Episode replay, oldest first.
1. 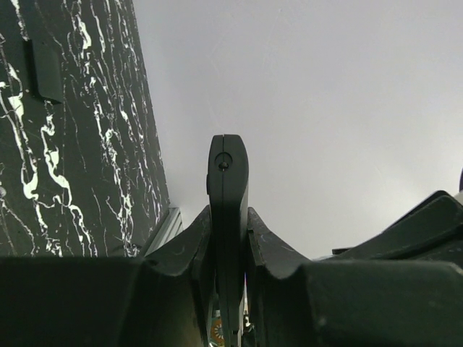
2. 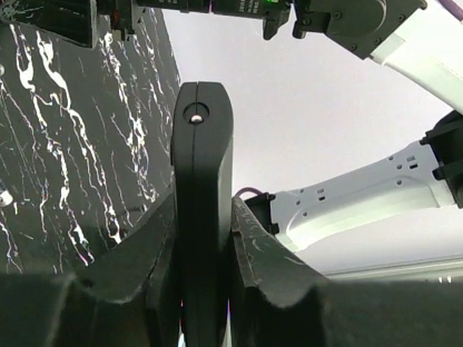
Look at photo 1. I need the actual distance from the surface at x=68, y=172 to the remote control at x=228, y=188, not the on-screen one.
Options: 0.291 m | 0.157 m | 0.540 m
0.291 m
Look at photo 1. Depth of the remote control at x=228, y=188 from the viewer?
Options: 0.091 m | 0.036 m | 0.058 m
0.091 m
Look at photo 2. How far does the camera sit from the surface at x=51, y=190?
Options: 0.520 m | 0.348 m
0.348 m
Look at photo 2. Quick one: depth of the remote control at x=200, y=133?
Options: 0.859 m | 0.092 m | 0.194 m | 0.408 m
0.092 m
